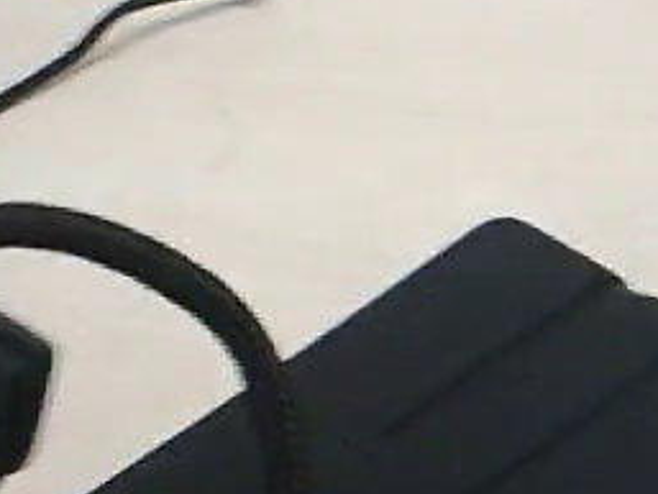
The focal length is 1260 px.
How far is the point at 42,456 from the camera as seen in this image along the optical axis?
0.449 m

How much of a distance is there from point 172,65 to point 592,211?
233 mm

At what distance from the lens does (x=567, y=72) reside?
506 mm

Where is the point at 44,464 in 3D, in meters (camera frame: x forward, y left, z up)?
(0.446, 0.101, -0.078)

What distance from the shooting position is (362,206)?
0.489 m

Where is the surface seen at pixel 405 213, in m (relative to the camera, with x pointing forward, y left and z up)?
(0.478, -0.029, 0.012)

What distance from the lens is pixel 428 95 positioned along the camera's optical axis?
1.714 ft

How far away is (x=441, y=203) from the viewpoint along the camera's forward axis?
476 mm

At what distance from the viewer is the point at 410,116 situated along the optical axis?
0.517m

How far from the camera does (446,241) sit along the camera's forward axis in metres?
0.462

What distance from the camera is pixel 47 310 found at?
0.503m

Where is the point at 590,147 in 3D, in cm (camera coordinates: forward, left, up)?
(47.2, -9.7, 3.7)

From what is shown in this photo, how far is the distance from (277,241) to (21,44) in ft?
0.768

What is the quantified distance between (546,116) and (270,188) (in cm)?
11.3

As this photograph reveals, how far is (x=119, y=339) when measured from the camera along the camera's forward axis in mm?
479
